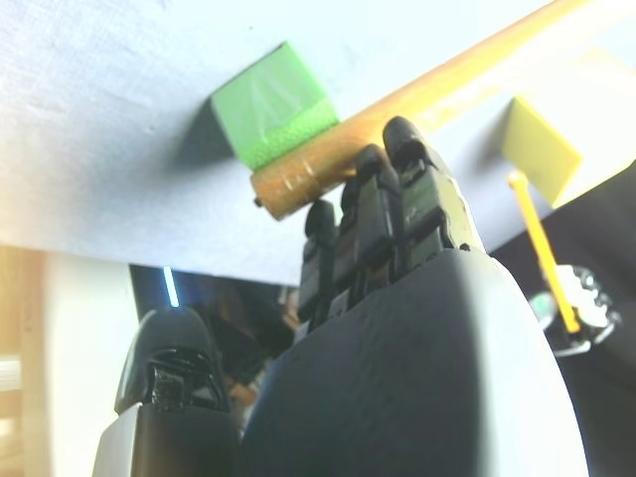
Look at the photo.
how far the surface at (488, 91) from the surface at (373, 137)
Give it in inches. Round it. -> 3 in
How far is the surface at (373, 137) from me, looking through this camera in inches? Round it. -> 7 in
What is the distance between the camera and the surface at (315, 123) in inches? Round it. -> 7 in
